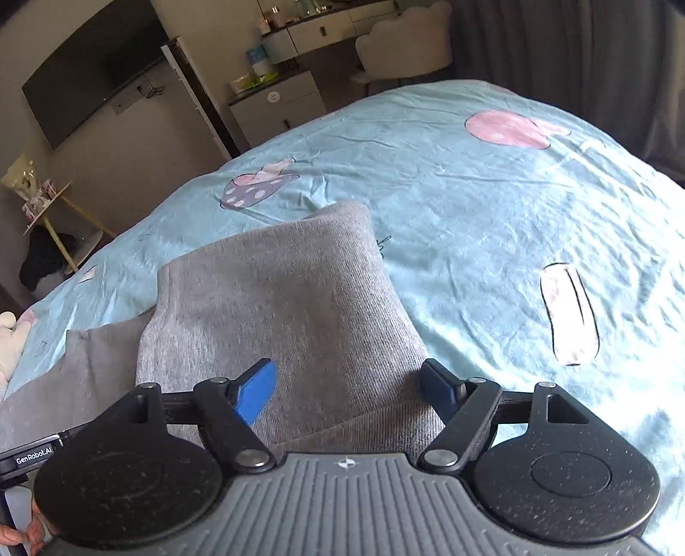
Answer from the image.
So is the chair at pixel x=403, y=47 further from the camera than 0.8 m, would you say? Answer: Yep
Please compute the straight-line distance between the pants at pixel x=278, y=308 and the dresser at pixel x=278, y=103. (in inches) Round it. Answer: 53
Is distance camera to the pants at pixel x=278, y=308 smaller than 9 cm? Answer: Nope
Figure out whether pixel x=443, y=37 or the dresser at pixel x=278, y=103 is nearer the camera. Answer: pixel x=443, y=37
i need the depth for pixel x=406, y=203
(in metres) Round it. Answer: 0.30
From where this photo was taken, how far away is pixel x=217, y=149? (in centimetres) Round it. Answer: 162
